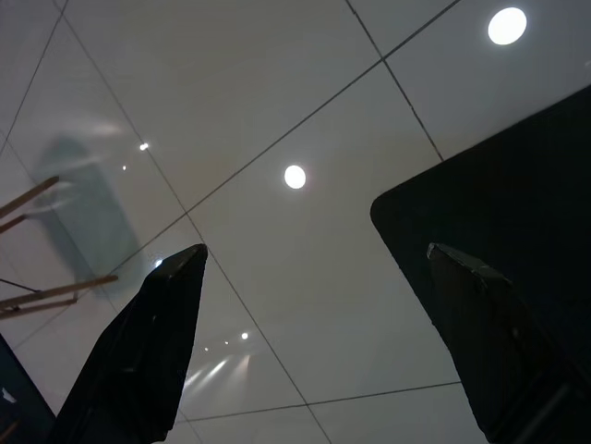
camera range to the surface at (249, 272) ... 0.940m
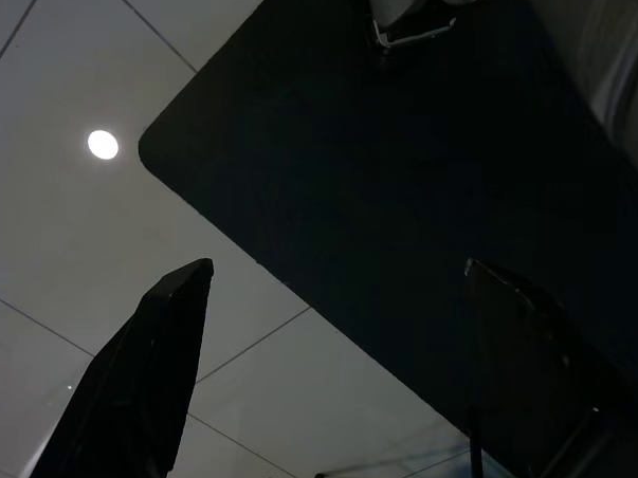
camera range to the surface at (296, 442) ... 0.968m
